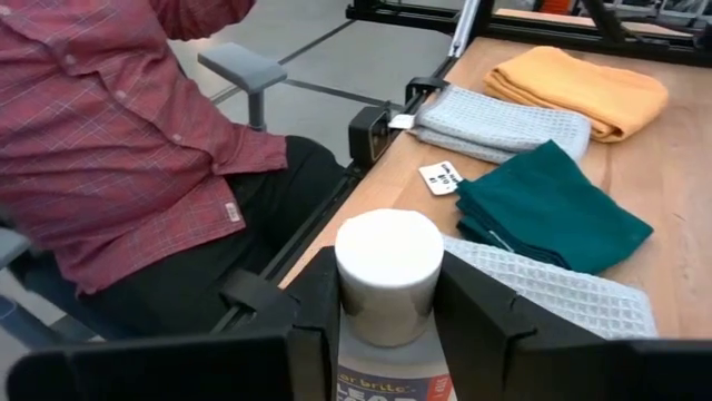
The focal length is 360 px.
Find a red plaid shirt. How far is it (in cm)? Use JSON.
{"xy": [122, 146], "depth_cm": 46.1}
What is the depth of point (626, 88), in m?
0.452
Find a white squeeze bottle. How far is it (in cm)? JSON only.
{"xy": [389, 240], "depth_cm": 8.6}
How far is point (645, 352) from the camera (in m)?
0.035
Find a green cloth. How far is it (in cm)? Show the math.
Location: (537, 212)
Endpoints: (490, 173), (601, 270)
Apparent span = √((601 - 490)² + (270 - 173)²) = 147 px
Actual span ≈ 12.0 cm
Distance = focal length · actual span / apparent span = 360 · 12.0 / 147 = 29.4 cm
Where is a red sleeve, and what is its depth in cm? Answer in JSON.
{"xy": [194, 18], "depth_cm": 61.4}
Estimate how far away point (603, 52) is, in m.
0.592
